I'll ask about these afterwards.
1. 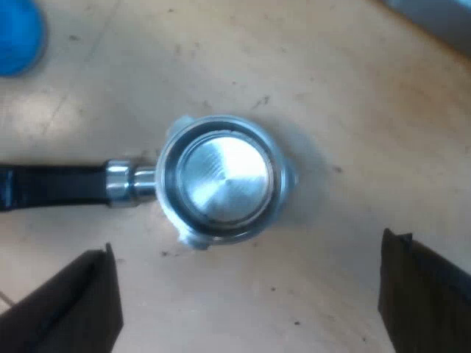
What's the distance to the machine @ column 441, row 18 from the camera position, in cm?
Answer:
18.9 centimeters
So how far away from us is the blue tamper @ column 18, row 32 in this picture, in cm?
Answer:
23.3 centimeters
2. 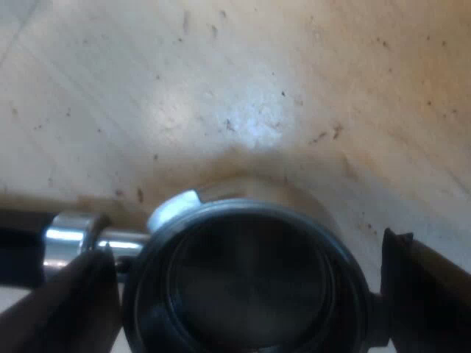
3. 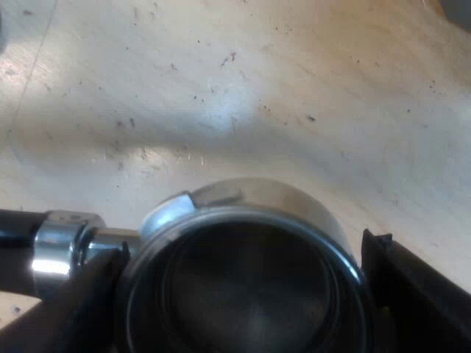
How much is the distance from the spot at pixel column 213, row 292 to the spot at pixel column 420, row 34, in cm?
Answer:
16.9 centimeters
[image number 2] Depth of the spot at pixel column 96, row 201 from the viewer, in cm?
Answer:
14.9 centimeters
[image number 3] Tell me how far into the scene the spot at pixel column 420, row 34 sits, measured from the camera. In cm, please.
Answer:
22.2 centimeters
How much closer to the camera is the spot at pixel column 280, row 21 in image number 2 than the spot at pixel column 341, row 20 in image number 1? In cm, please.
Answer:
10.1 centimeters
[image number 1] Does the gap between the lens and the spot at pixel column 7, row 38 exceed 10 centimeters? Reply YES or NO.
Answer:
YES
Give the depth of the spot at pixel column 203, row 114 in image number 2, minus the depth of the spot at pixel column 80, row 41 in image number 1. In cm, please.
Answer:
-11.0 centimeters
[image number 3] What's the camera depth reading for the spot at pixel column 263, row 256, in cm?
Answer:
12.7 centimeters
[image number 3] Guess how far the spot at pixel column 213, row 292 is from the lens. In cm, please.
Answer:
13.1 centimeters
